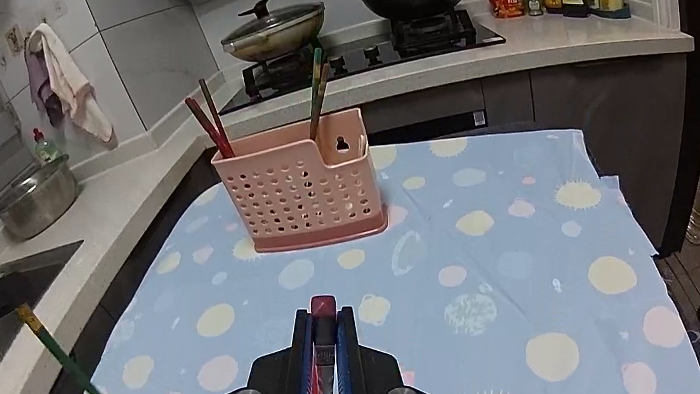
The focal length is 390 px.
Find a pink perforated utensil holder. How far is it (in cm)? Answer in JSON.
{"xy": [299, 192], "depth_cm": 47.1}
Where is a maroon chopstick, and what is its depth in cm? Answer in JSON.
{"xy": [226, 152], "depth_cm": 49.8}
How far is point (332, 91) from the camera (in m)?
0.845
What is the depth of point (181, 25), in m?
1.168
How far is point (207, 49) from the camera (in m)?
1.328
